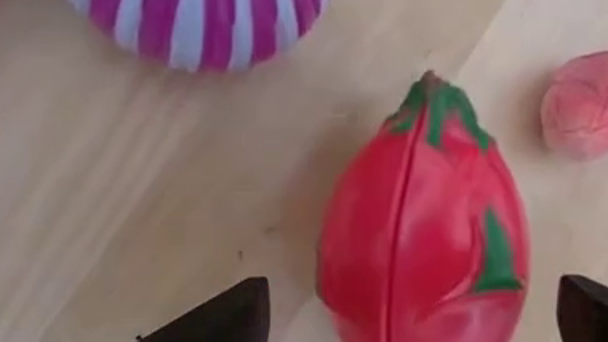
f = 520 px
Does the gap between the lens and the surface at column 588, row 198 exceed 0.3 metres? no
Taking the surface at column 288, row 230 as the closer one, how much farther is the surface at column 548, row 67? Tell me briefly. That's about 0.022 metres.
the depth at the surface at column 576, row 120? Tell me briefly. Looks like 0.136 metres.
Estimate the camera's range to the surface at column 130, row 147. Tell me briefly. I'd say 0.122 metres.
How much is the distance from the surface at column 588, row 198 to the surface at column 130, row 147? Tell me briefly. approx 0.139 metres
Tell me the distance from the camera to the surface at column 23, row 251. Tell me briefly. It's roughly 0.117 metres from the lens.
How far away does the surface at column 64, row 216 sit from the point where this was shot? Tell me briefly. Roughly 0.119 metres.
